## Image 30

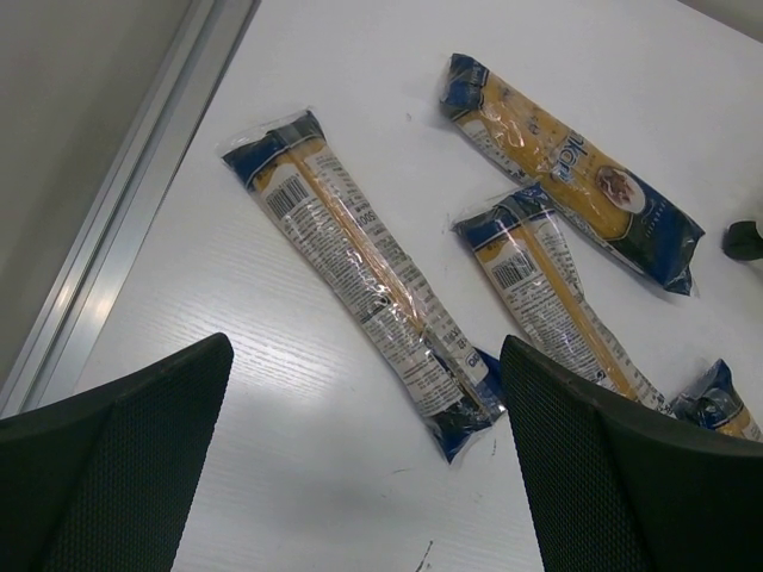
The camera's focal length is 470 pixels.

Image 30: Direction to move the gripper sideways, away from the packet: left.
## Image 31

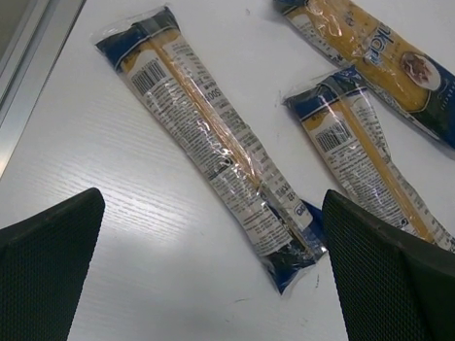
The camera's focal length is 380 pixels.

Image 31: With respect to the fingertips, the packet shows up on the right side of the frame.
